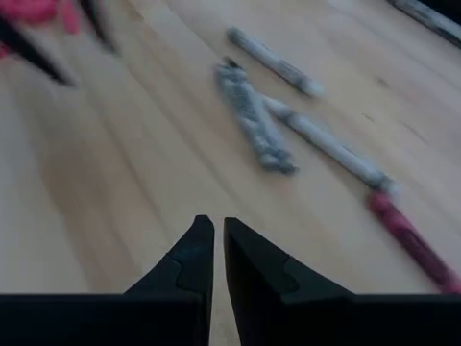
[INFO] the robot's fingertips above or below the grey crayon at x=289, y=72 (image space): Below.
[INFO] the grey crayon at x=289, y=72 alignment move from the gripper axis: 5.2 centimeters right, then 4.7 centimeters up.
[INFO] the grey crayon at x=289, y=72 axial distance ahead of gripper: 11.6 centimeters.
